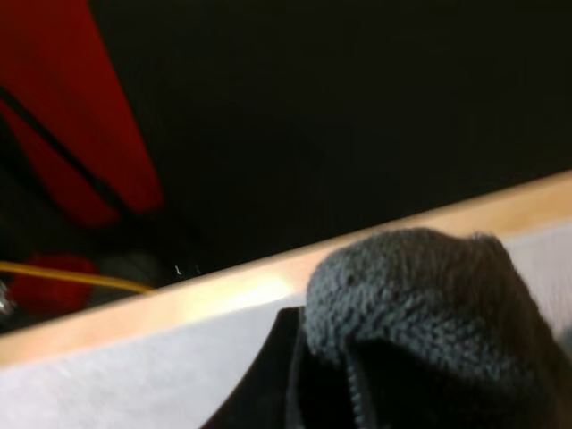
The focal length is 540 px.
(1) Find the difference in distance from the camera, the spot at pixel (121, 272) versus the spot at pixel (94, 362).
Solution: 607 mm
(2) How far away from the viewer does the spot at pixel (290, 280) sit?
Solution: 596 mm
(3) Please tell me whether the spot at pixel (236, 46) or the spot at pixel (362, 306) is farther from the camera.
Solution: the spot at pixel (236, 46)
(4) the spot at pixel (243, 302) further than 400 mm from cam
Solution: yes
